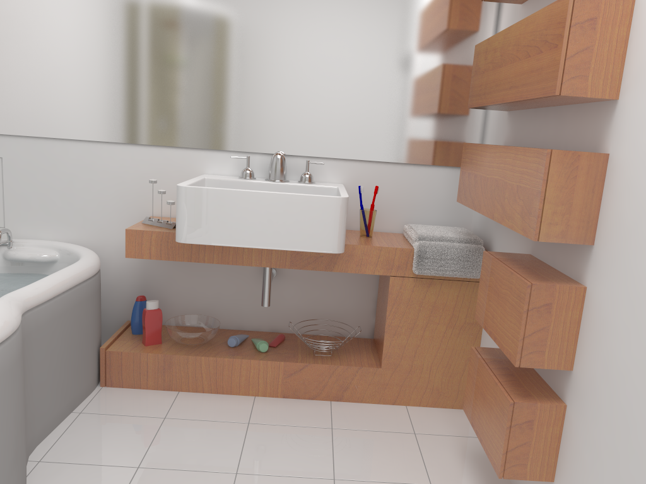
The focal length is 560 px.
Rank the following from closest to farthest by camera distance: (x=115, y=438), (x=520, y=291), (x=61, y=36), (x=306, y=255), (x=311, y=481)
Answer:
(x=520, y=291) < (x=311, y=481) < (x=115, y=438) < (x=306, y=255) < (x=61, y=36)

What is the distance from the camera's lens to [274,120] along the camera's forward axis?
2565mm

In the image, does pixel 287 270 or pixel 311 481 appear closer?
pixel 311 481

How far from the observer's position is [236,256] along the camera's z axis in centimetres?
233

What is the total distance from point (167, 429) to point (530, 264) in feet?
4.78

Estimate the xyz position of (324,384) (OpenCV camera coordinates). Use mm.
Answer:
(7, 624, 2445)

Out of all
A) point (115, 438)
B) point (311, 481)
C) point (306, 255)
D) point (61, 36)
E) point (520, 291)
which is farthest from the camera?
point (61, 36)

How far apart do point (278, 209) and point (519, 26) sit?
1018mm

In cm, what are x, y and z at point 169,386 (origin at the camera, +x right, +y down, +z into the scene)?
(-67, 63, 244)

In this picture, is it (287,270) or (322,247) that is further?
(287,270)

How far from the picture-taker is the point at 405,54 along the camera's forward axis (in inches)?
99.0

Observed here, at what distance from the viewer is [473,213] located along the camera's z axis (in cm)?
266

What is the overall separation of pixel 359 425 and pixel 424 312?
0.54 meters

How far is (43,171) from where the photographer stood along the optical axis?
8.57 feet

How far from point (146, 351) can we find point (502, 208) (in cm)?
160

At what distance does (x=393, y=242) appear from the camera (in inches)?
96.1

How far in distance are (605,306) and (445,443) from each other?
3.32 ft

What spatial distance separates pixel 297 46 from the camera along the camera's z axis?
2503 mm

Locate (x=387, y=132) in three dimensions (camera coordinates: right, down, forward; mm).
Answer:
(295, -507, 2579)

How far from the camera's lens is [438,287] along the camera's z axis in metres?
2.36

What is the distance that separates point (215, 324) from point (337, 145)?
1.02 m

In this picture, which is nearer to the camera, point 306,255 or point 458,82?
point 306,255

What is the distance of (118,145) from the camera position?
2.59 meters
